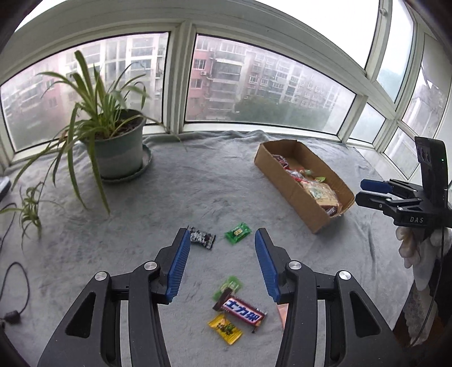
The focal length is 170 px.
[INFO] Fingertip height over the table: 15.2 centimeters
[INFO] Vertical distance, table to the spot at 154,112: 6.3 centimeters
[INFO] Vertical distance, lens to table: 26.8 centimeters
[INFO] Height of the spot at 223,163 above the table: 0.0 centimeters
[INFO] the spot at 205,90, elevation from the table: 13.2 centimeters
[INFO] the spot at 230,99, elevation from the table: 10.7 centimeters
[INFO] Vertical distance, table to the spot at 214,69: 20.3 centimeters
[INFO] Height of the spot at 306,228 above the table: 0.0 centimeters
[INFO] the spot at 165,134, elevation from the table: 1.6 centimeters
